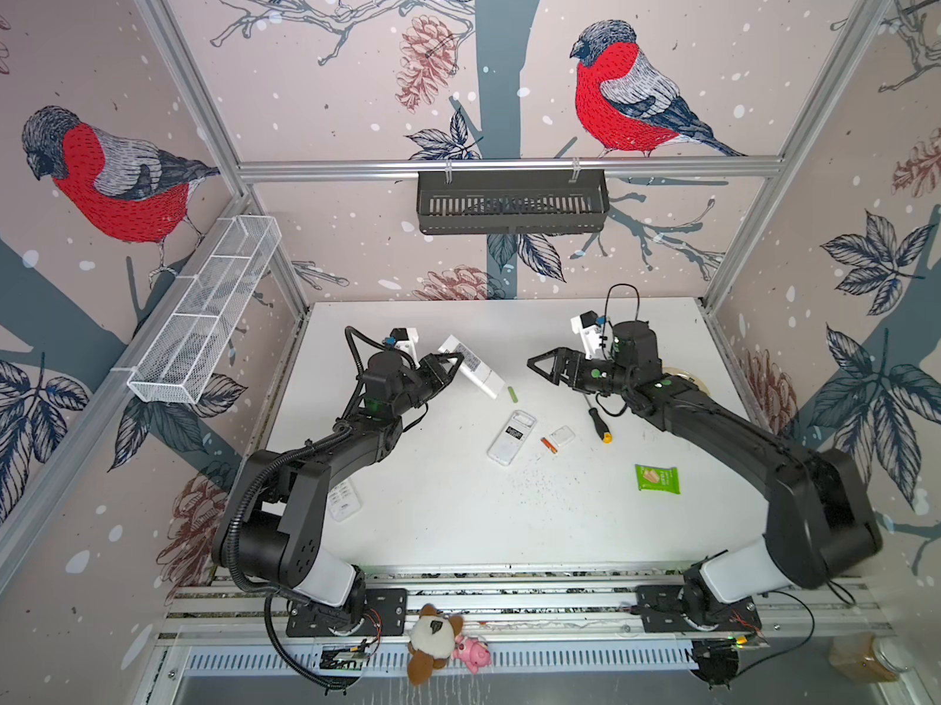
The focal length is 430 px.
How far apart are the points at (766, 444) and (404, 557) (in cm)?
64.4
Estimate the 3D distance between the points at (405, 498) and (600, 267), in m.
0.779
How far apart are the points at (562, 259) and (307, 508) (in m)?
0.911
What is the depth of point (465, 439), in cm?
96.3
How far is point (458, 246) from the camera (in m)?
1.136
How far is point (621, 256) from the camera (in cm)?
115.7
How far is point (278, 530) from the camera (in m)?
0.450
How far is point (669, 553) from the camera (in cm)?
81.4
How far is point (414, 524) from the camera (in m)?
0.861
